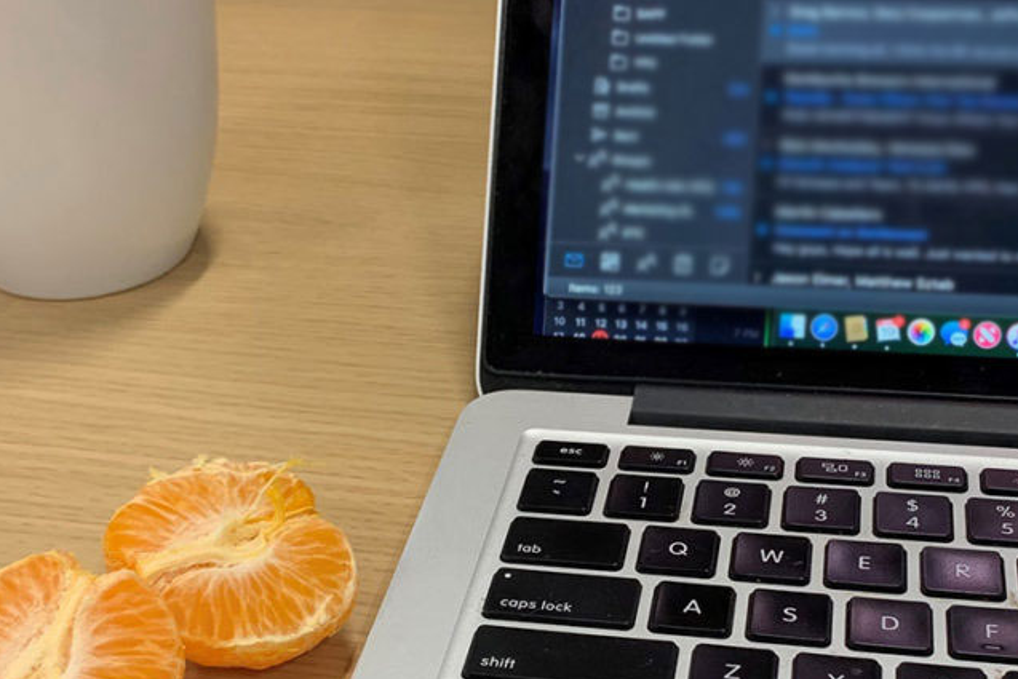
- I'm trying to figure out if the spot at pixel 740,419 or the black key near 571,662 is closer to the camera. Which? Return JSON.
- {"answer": "black key near 571,662"}
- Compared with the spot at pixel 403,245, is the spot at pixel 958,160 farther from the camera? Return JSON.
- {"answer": false}
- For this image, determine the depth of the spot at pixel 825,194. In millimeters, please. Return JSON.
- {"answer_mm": 447}
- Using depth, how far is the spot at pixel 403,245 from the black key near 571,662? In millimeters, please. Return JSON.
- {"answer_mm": 196}
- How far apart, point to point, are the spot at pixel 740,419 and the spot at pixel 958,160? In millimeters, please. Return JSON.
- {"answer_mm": 70}
